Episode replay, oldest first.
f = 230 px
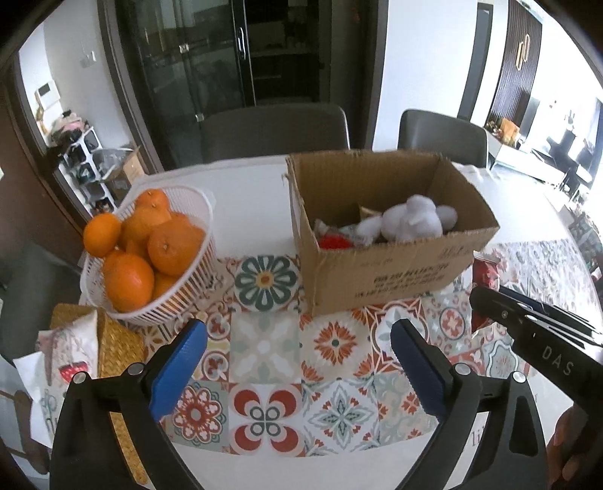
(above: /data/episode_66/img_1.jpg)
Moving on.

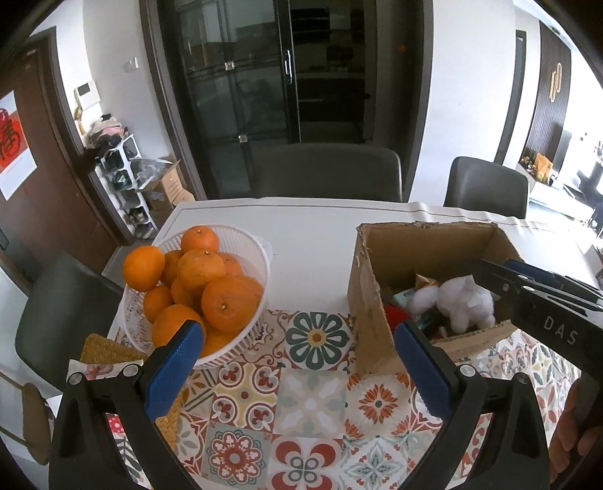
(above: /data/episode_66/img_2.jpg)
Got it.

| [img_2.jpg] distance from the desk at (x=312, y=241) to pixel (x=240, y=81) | 47 inches |
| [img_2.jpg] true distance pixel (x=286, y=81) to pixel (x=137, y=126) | 42 inches |
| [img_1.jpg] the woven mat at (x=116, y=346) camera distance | 9 inches |
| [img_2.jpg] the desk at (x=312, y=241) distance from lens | 18 inches |
